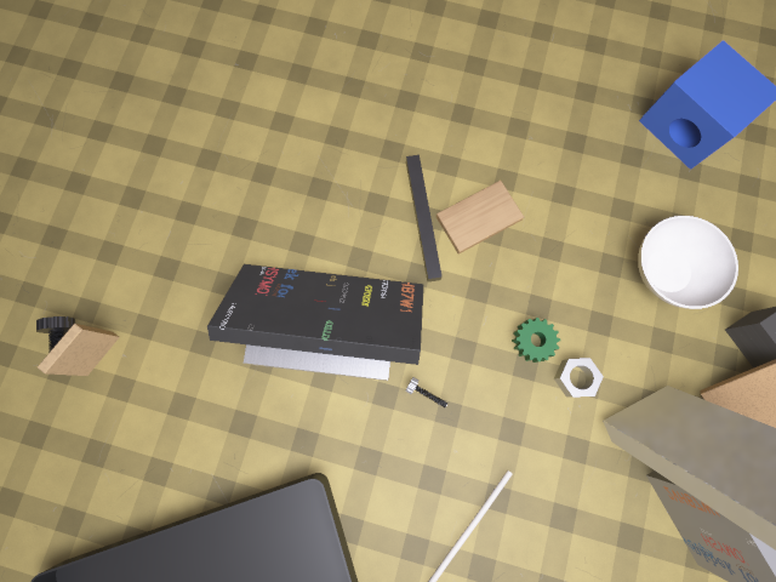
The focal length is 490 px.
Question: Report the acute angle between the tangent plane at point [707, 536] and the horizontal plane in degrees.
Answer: 90°

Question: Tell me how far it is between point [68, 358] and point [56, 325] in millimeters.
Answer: 43 mm

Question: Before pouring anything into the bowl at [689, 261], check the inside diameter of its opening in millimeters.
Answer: 79 mm

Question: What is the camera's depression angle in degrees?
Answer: 78°

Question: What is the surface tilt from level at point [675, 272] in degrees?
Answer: 0°

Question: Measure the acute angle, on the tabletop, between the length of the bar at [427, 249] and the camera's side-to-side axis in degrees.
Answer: 81°

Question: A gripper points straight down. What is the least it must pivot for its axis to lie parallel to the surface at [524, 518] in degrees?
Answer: 90°

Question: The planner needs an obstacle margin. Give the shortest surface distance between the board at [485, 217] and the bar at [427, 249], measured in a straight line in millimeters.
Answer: 6 mm

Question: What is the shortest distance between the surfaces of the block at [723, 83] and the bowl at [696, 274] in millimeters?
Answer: 66 mm

